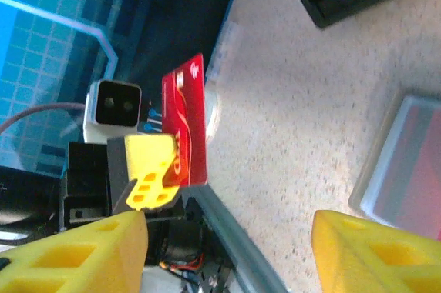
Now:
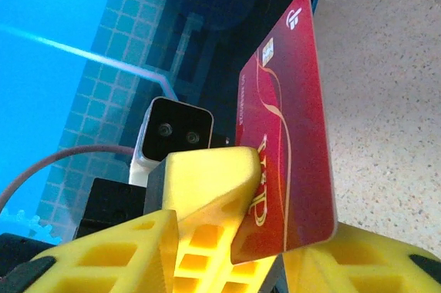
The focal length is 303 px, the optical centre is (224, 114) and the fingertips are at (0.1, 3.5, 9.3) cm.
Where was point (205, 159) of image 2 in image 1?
[147, 141]
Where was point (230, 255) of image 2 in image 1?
[161, 183]
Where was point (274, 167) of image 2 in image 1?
[183, 147]
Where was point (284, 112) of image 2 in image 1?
[188, 123]
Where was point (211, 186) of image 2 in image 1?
[153, 154]
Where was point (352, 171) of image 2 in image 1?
[253, 122]
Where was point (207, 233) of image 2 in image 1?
[150, 176]
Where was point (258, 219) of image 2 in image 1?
[176, 170]
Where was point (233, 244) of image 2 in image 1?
[164, 179]
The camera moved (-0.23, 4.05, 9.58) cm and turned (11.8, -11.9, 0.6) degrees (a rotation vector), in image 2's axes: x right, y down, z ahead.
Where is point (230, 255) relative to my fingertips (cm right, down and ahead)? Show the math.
Same point in image 1: (161, 183)
Lens distortion: small
Without the rotation = (161, 183) rotated by (-11.8, 11.9, -0.6) degrees = (224, 251)
Shift in x = 224 − 230 = -6 px, too small to triangulate
Estimated depth ≈ 10.1 cm
Right of the camera = (x − centre x) × depth ÷ focal length = (230 − 224) × 10.1 ÷ 303 = 0.2 cm
Down from the camera = (y − centre y) × depth ÷ focal length = (255 − 114) × 10.1 ÷ 303 = 4.7 cm
From the fingertips = (right, down, depth) − fingertips = (0.2, 4.7, 10.1) − (0.1, 3.5, 9.3) = (0.1, 1.2, 0.8) cm
Between the fingers? maybe
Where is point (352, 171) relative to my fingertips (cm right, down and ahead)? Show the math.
Same point in image 1: (253, 122)
Lens distortion: small
Without the rotation = (253, 122) rotated by (-11.8, 11.9, -0.6) degrees = (321, 187)
Shift in x = 321 − 352 = -31 px
Pixels from centre = 321 − 224 = 97 px
Depth = (focal length × move right − pixels from centre × move ahead) ÷ shift = (303 × (-0.23) − 97 × 9.58) ÷ (-31) = (-69.69 − 929.26) ÷ (-31) = -998.95 ÷ (-31) = 32.2 cm
Right of the camera = (x − centre x) × depth ÷ focal length = (352 − 224) × 32.2 ÷ 303 = 13.6 cm
Down from the camera = (y − centre y) × depth ÷ focal length = (171 − 114) × 32.2 ÷ 303 = 6.1 cm
From the fingertips = (right, down, depth) − fingertips = (13.6, 6.1, 32.2) − (0.1, 3.5, 9.3) = (13.5, 2.6, 22.9) cm
Between the fingers? no
